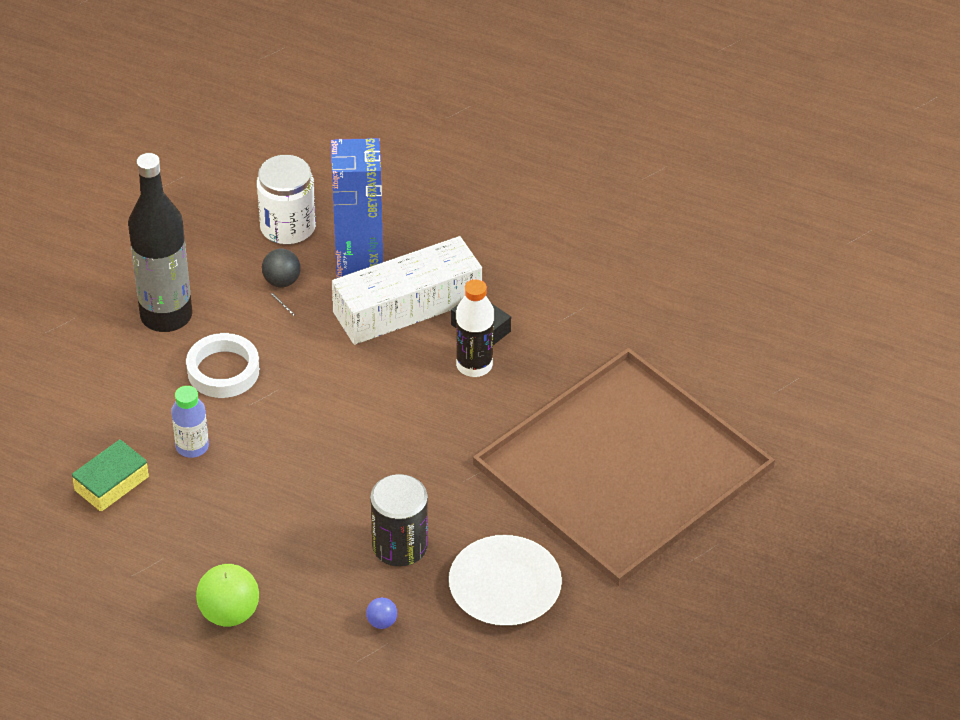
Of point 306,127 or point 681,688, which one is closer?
point 681,688

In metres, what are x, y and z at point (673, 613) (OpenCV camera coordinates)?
(0.253, 0.331, 3.241)

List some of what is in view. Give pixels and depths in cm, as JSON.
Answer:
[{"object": "bottle", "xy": [159, 253], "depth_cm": 345.0}]

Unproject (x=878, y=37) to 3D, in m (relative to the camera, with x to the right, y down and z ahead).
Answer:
(0.648, -0.524, 4.027)

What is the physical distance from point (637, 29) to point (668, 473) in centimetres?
94.1

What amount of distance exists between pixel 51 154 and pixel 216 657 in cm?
99.5

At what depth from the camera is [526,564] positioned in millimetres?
3285

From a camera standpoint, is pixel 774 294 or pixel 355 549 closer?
pixel 355 549

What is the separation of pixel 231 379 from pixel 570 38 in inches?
36.05

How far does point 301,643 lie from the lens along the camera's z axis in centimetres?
320.1

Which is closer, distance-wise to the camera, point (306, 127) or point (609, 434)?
point (609, 434)

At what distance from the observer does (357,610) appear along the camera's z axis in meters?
3.238

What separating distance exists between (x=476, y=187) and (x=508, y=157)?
0.084 metres

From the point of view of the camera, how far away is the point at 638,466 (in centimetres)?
340.5

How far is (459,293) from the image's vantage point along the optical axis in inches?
141.16

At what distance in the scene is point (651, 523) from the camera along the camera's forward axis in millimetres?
3338

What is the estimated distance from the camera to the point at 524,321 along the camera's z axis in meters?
3.591

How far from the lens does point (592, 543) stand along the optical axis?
3.313 metres
